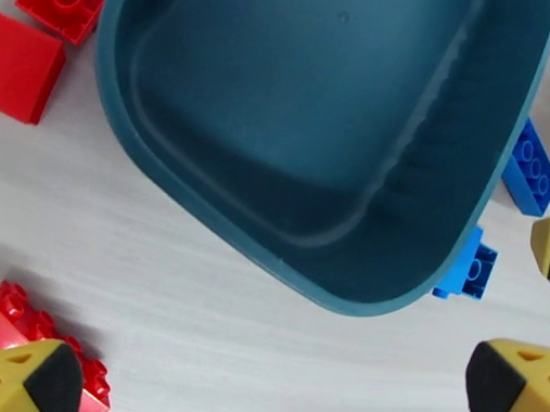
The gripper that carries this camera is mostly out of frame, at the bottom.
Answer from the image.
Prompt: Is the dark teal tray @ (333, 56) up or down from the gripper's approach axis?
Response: up

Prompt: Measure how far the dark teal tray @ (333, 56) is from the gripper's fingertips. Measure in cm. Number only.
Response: 16.9

